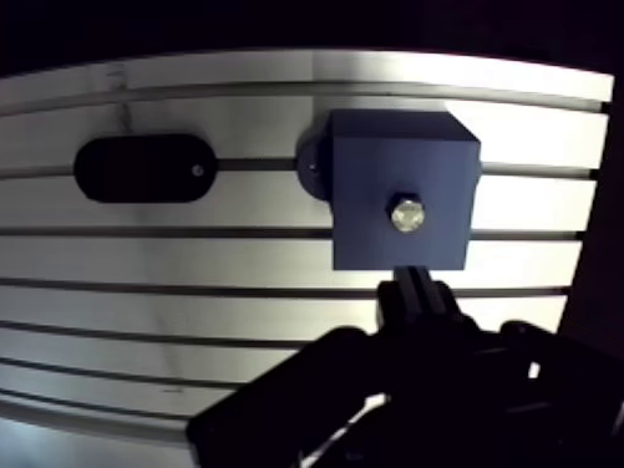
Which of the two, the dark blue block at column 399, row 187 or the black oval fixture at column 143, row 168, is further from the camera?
Of the dark blue block at column 399, row 187 and the black oval fixture at column 143, row 168, the one sitting further away is the black oval fixture.

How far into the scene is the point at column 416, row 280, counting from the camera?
The point at column 416, row 280 sits 6.4 inches from the camera.

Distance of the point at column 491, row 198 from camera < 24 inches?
Yes.

